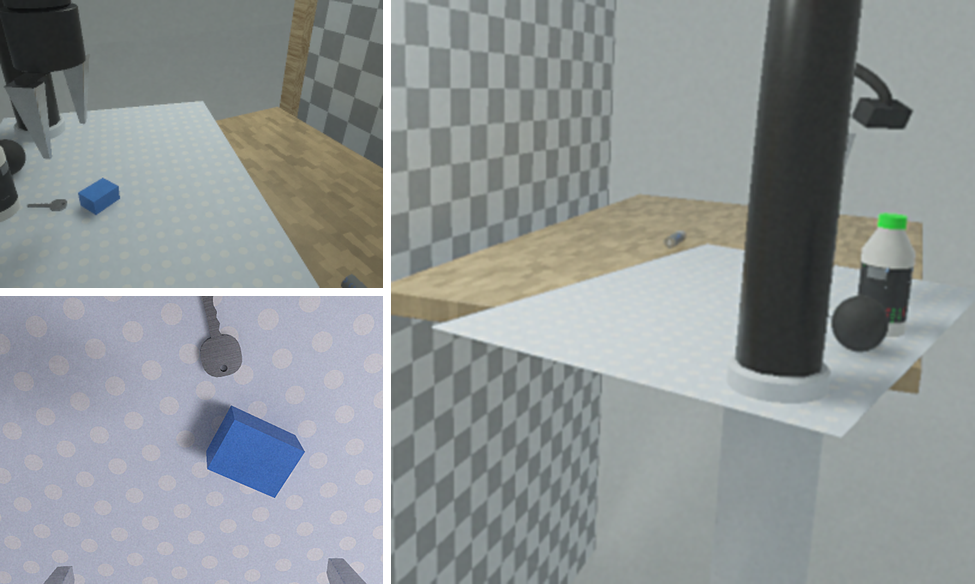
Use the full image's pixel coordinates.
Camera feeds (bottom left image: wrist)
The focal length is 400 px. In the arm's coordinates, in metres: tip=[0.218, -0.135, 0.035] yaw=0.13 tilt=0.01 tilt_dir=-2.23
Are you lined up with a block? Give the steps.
Block: at (253, 452)
Going straight down, the gripper lands at: (198, 426)
Offset right in the picture ≈ 0.029 m
Offset up in the picture ≈ -0.006 m
Picture right, in the arm's axes = (cos(yaw), sin(yaw)) = (cos(0.13), sin(0.13)) = (0.992, 0.130)
Picture up, in the arm's axes = (-sin(yaw), cos(yaw)) = (-0.130, 0.992)
Move = offset right · picture right + offset up · picture up = 0.029 · (0.992, 0.130) + (-0.006) · (-0.130, 0.992) = (0.030, -0.002) m
New position = tip + move = (0.218, -0.135) + (0.030, -0.002) = (0.248, -0.137) m
Distance to move = √(0.030² + (-0.002)²) = 0.030 m
Lined up (within 0.02 m)? 0.030 ≥ 0.02, so no
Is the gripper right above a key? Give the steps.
Key: at (218, 343)
Going straight down, the gripper lands at: (198, 426)
Offset right in the picture ≈ 0.012 m
Offset up in the picture ≈ 0.050 m
Picture right, in the arm's axes = (cos(yaw), sin(yaw)) = (cos(0.13), sin(0.13)) = (0.992, 0.130)
Picture up, in the arm's axes = (-sin(yaw), cos(yaw)) = (-0.130, 0.992)
Move = offset right · picture right + offset up · picture up = 0.012 · (0.992, 0.130) + 0.050 · (-0.130, 0.992) = (0.005, 0.051) m
New position = tip + move = (0.218, -0.135) + (0.005, 0.051) = (0.223, -0.084) m
Distance to move = √(0.005² + 0.051²) = 0.051 m
Lined up (within 0.02 m)? 0.051 ≥ 0.02, so no
